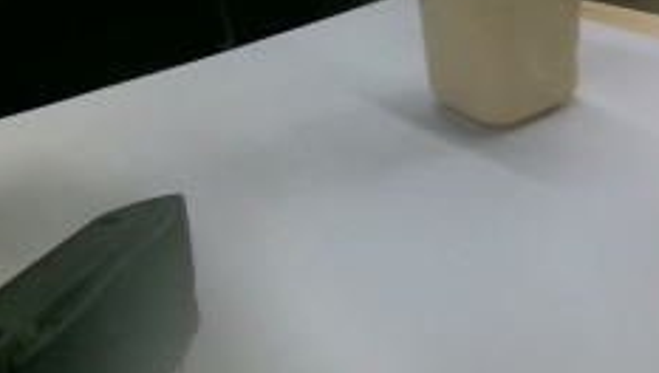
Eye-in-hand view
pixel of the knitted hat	no knitted hat in this image
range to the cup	337 millimetres
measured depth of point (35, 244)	376 millimetres
